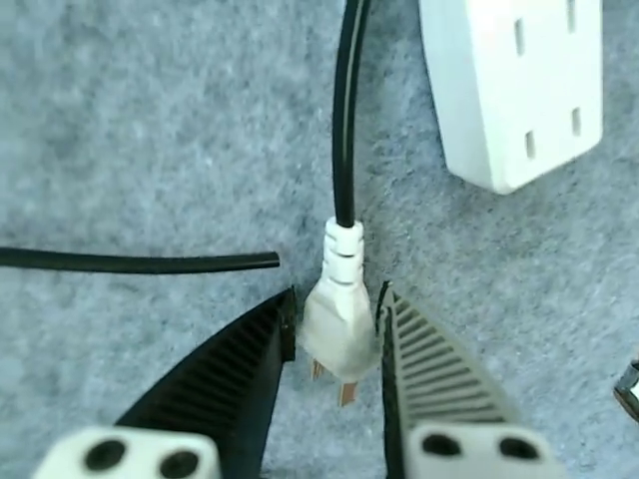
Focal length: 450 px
Between the surface at (406, 365) and the surface at (546, 304), which is further from where the shot was taken?
[A] the surface at (406, 365)
[B] the surface at (546, 304)
Answer: B
Please estimate how far the surface at (326, 75) lies from the surface at (355, 426).
[A] 4.0 cm
[B] 6.8 cm
[C] 11.7 cm
Answer: C
At what distance from the camera does the surface at (355, 426) appear?
[A] 7.7 cm
[B] 15.6 cm
[C] 31.5 cm
Answer: B
which one closer to camera, the surface at (508, 313) or the surface at (246, 122)?
[A] the surface at (508, 313)
[B] the surface at (246, 122)
Answer: B
From the camera, how far is the surface at (326, 75)?
[A] 4.9 cm
[B] 9.6 cm
Answer: B
Find the distance between the surface at (445, 380) and the camera.
[A] 9.0 cm
[B] 4.2 cm
Answer: A
If you measured straight from the surface at (508, 313) to the surface at (445, 380) with a ruler, what would you get?
[A] 4.3 cm
[B] 7.2 cm
[C] 1.6 cm
[D] 2.6 cm
Answer: B
What is the direct line distance between the surface at (246, 122) and the surface at (406, 365)?
[A] 1.5 cm
[B] 12.6 cm
[C] 3.0 cm
[D] 6.2 cm
Answer: D
